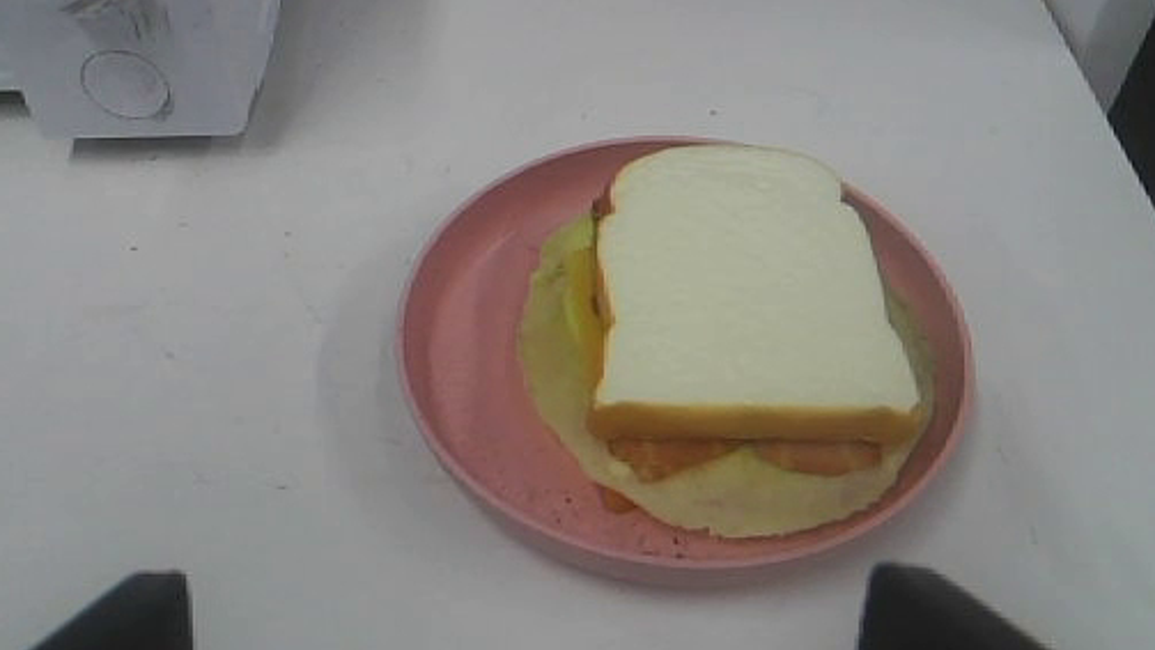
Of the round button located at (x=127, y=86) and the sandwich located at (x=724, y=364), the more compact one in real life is the round button.
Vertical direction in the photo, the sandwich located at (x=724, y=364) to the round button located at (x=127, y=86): up.
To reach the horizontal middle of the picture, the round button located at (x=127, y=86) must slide right.
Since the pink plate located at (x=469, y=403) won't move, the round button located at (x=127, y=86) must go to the right in the image to meet it.
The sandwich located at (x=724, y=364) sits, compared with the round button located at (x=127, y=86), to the right in the photo.
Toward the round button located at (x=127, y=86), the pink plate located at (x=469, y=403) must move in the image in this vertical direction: up.
